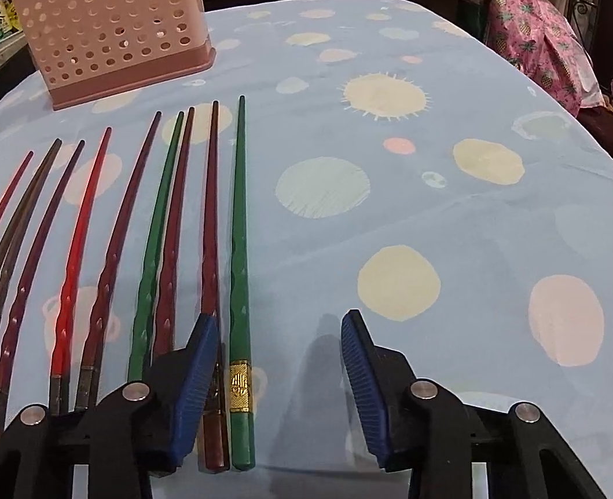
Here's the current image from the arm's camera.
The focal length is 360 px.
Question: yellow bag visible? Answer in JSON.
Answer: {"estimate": false}

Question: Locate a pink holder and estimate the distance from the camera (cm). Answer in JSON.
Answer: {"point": [117, 31], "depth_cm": 25}

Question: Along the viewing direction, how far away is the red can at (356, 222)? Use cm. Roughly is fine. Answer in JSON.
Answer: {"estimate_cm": null}

